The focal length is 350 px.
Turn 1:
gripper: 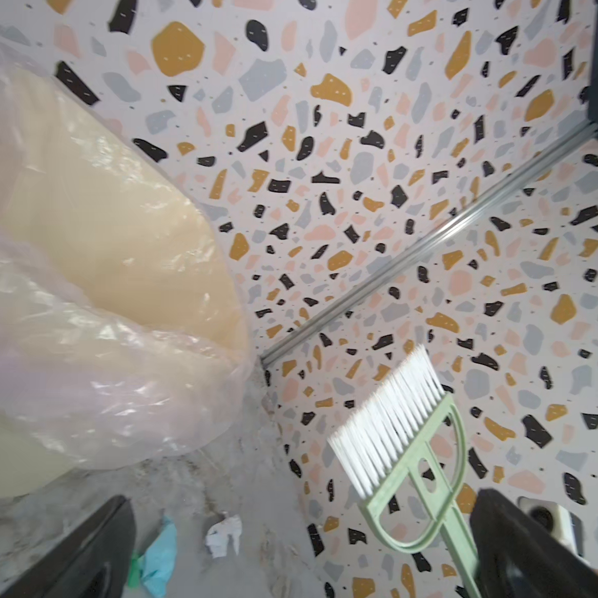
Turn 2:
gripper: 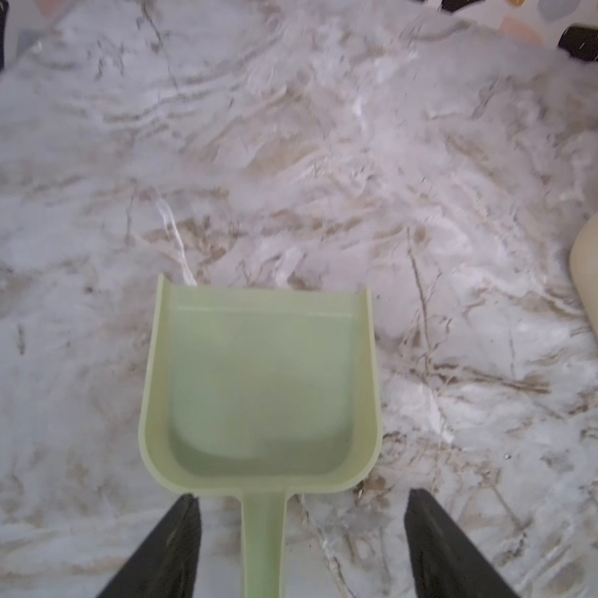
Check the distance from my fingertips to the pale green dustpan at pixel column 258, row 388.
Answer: About 0.110 m
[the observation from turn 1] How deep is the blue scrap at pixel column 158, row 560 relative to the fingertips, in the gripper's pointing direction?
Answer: About 0.177 m
